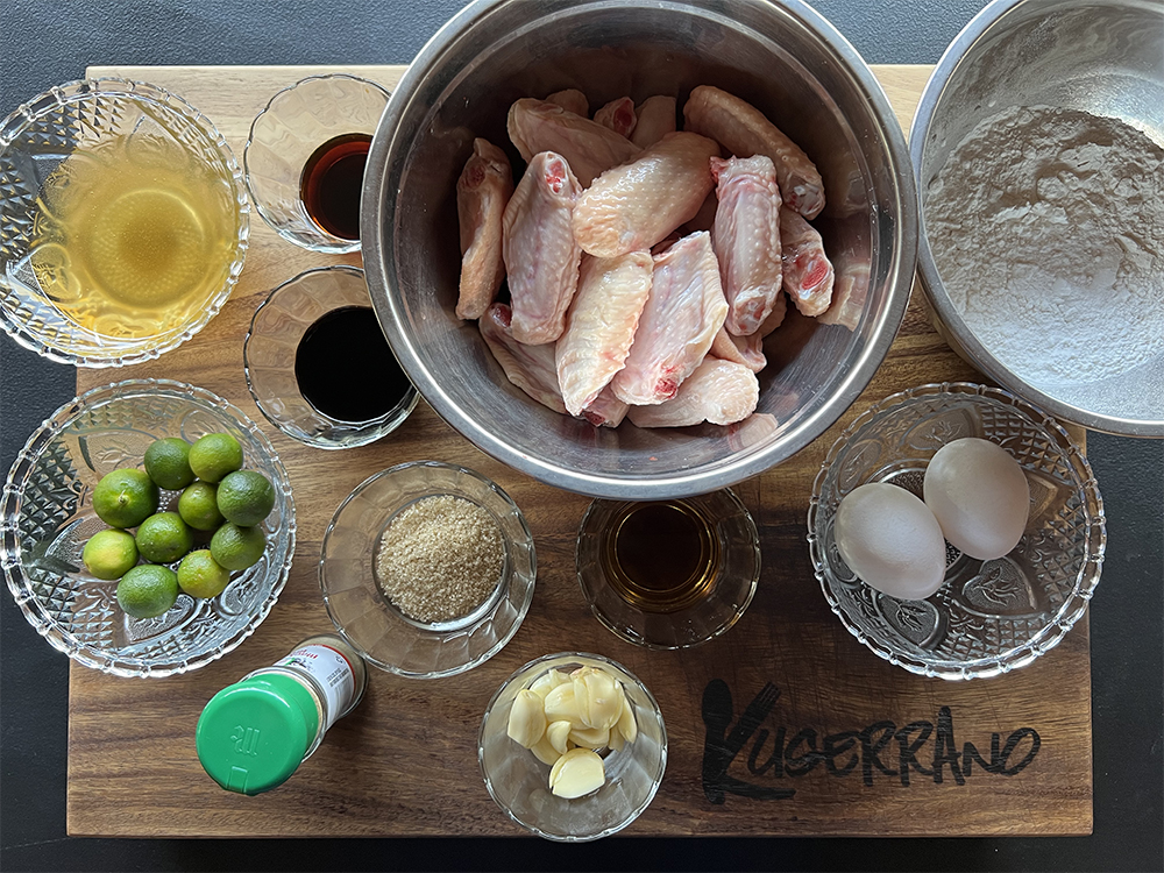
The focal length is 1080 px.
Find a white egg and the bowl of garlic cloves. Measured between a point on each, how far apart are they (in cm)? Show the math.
White egg: at (978, 497), depth ≈ 47.7 cm
Bowl of garlic cloves: at (573, 747), depth ≈ 47.2 cm
Gap across the image ≈ 21.0 cm
Depth gap = 47.7 - 47.2 = 0.5 cm
Straight-line distance = √(gap across the image² + depth gap²) = √(21.0² + 0.5²) = 21.0 cm
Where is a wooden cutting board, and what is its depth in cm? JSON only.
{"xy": [445, 716], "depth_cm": 50.8}
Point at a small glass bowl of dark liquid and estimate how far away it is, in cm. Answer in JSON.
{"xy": [669, 568], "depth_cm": 51.9}
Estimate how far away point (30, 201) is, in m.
0.513
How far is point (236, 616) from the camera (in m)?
0.499
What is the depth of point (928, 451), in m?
0.509
